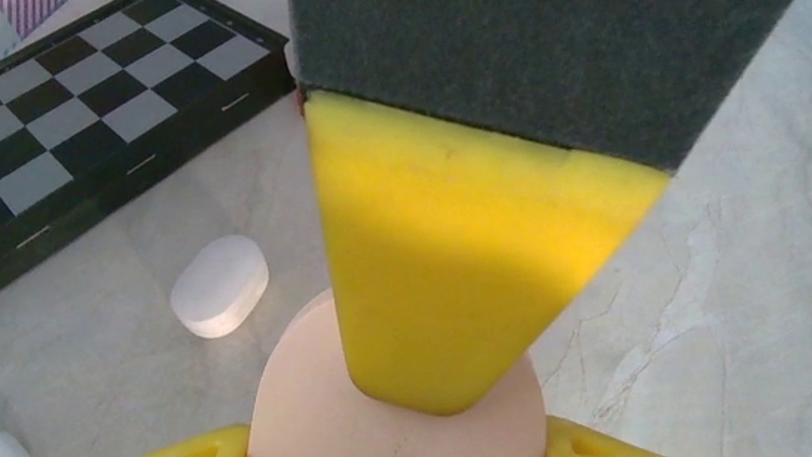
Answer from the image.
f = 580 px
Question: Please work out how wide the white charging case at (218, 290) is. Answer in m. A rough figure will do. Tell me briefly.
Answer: Maybe 0.06m.

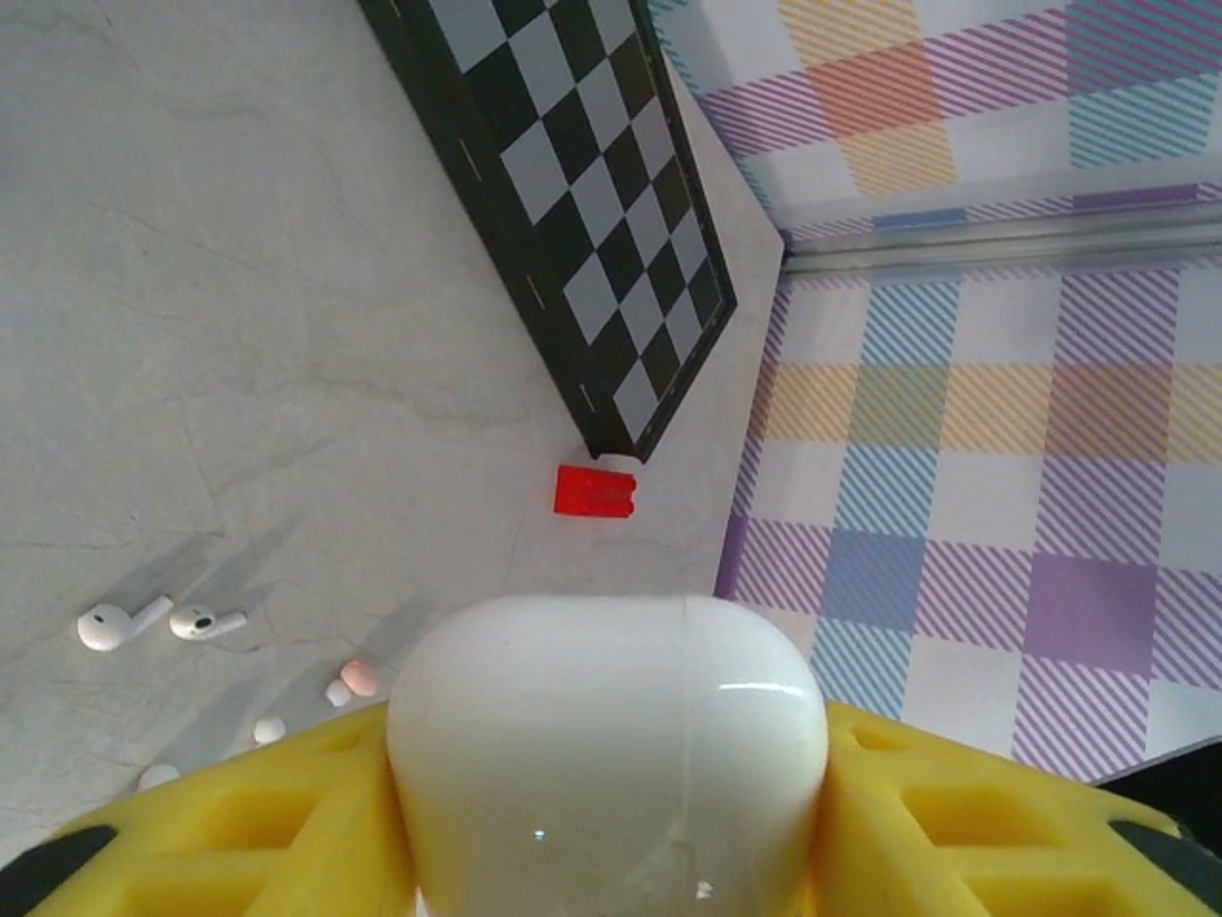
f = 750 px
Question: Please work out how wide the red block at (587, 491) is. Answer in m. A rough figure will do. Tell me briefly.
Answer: Maybe 0.03m.

